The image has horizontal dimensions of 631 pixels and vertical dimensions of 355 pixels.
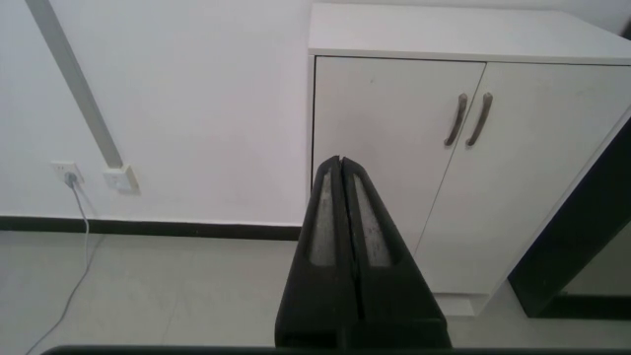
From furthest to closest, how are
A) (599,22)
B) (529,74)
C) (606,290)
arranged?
(606,290) → (599,22) → (529,74)

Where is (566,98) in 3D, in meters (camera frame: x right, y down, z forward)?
(0.378, -0.126, 0.484)

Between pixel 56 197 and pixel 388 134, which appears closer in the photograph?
pixel 388 134

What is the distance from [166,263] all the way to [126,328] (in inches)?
8.33

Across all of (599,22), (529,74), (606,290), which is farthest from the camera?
(606,290)

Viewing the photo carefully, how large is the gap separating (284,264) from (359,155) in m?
0.62

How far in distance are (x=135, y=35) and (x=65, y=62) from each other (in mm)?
182

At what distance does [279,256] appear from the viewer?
3.533 feet

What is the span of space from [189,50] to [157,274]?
2.281 feet

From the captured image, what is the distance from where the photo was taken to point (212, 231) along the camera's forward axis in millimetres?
1101

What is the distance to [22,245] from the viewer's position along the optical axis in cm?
108.3

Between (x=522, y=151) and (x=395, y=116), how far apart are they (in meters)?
0.24

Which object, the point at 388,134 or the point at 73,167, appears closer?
the point at 388,134

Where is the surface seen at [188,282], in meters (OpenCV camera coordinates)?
(-0.393, 0.313, 1.003)

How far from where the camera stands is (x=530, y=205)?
633 millimetres

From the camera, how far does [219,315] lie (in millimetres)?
938

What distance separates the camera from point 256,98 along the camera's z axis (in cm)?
78.0

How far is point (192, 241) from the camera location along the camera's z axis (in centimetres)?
111.2

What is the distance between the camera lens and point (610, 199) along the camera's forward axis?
2.208 feet

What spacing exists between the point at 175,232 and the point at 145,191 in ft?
0.61

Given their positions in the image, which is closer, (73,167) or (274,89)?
(274,89)

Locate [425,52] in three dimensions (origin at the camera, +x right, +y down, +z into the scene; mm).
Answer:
(149, -175, 438)

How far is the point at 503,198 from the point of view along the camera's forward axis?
62.3 cm
